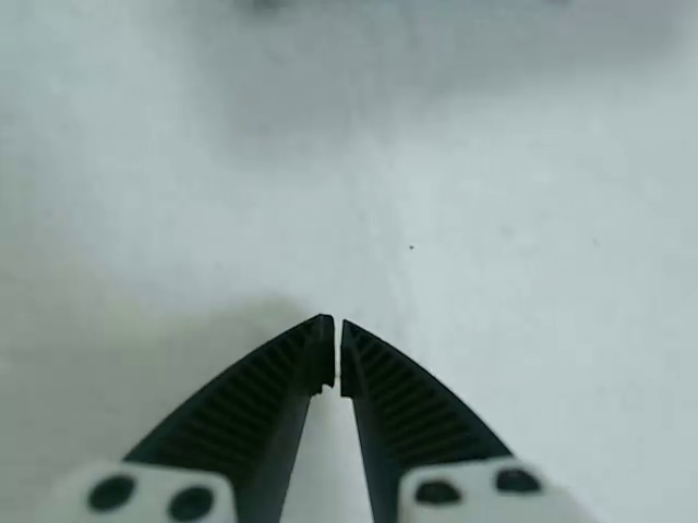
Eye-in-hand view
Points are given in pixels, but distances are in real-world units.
How far is the spot at pixel 580,186 to the spot at pixel 624,461? Tell me briefly.
=> roughly 8.3 centimeters
Along the viewing direction, how far away is the spot at pixel 62,179? Tell me briefly.
=> Roughly 13.4 centimeters.
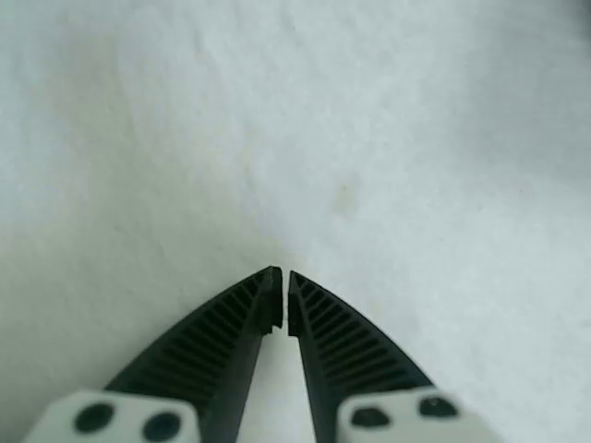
How far is the spot at pixel 328,247 to the spot at pixel 310,219? Tell me briefly.
=> roughly 1.1 centimeters
Along the viewing direction, how far away is the spot at pixel 362,86? Tell me briefly.
=> Roughly 14.6 centimeters.
